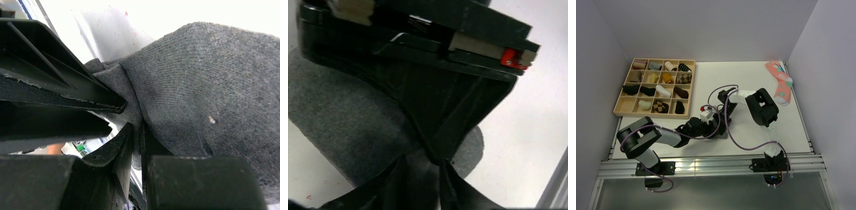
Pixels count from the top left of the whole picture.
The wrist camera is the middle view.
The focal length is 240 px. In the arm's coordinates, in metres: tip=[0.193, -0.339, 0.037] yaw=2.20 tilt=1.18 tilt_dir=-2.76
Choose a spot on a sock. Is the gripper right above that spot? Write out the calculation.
Sock: at (348, 121)
Going straight down, the gripper lands at: (416, 163)
Gap right in the image ≈ -0.046 m
Gap up in the image ≈ 0.021 m
Image right, in the arm's axes = (cos(yaw), sin(yaw)) = (cos(2.20), sin(2.20)) = (-0.589, 0.808)
Image up, in the arm's axes = (-sin(yaw), cos(yaw)) = (-0.808, -0.589)
Move = gap right × image right + gap up × image up = -0.046 × (-0.589, 0.808) + 0.021 × (-0.808, -0.589) = (0.010, -0.050) m
Goal = tip + move = (0.193, -0.339) + (0.010, -0.050) = (0.203, -0.389) m
Length of the move = √(0.010² + (-0.050)²) = 0.051 m
Lined up (within 0.02 m)? 0.051 ≥ 0.02, so no
